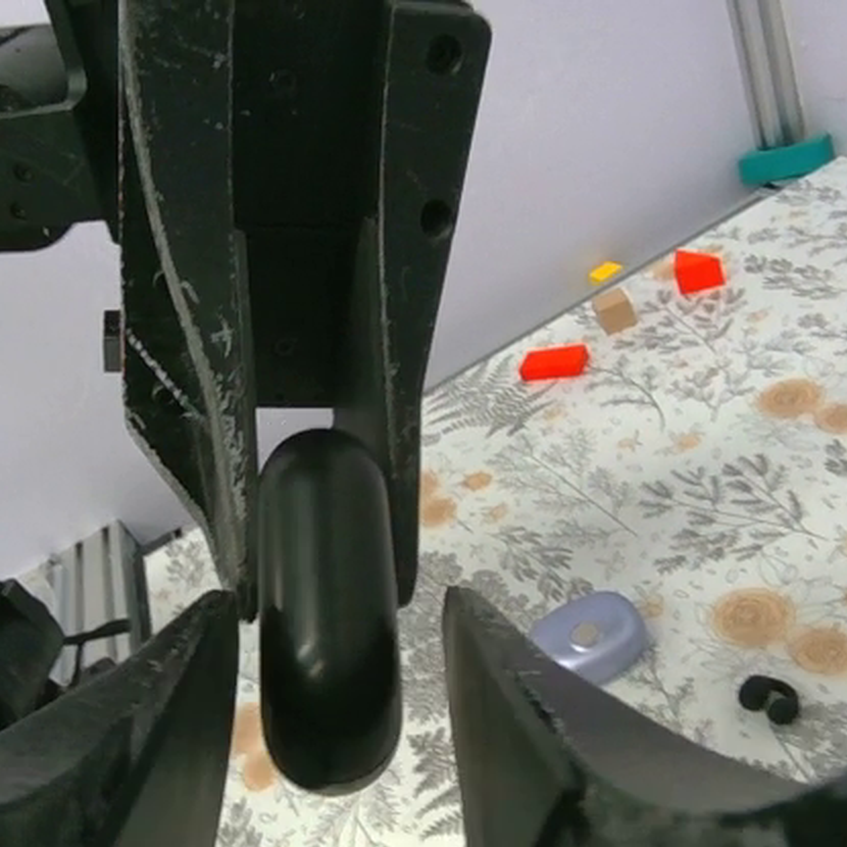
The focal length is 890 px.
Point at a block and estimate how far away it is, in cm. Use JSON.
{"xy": [554, 362], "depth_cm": 70.0}
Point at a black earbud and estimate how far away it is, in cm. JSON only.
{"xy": [764, 694], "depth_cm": 40.5}
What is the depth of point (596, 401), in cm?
65.2
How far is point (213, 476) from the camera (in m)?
0.18
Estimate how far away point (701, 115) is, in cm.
81.3
